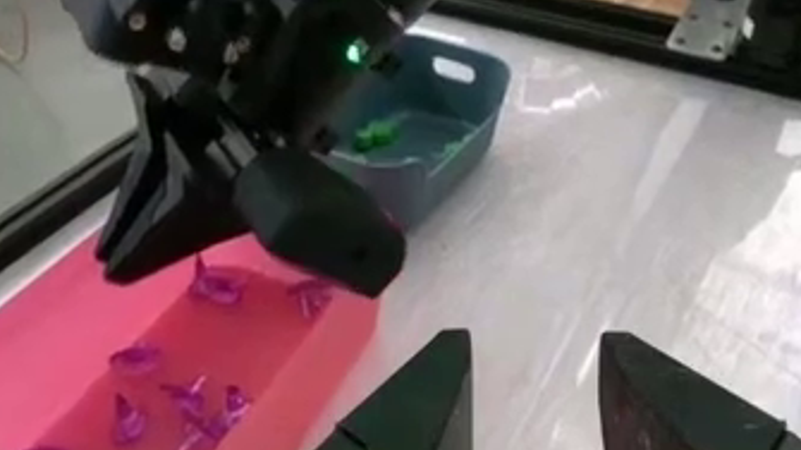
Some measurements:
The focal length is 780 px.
[request] Quick check: is the pink bin @ 17,388 left or right of the hand in the frame?
[reply] left
[request] As seen in the picture, which way should the gripper move horizontally to make room between itself and the thin purple trinket @ 213,286?
[reply] right
[request] Say whether the pink bin @ 17,388 appears up or down from the thin purple trinket @ 213,286 in the image.
[reply] down
